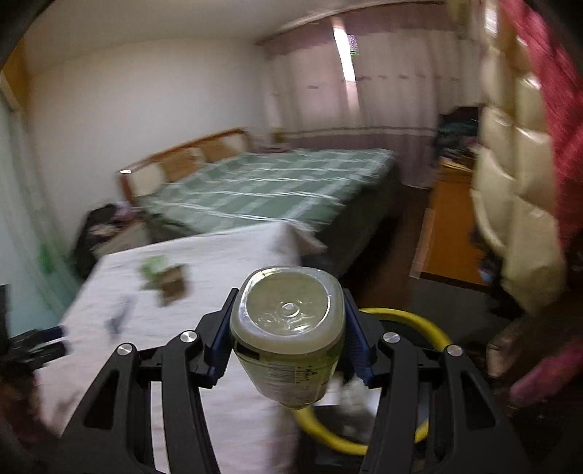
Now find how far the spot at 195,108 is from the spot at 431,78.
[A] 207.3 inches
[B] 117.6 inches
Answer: B
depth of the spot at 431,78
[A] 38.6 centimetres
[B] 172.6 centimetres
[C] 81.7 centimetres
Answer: B
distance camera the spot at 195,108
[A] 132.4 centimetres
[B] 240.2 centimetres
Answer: B
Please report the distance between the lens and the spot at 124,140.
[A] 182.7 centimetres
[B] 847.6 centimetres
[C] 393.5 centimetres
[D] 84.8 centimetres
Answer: A
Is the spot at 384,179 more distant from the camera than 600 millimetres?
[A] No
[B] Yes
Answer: B
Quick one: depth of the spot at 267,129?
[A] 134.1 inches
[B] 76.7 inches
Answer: A
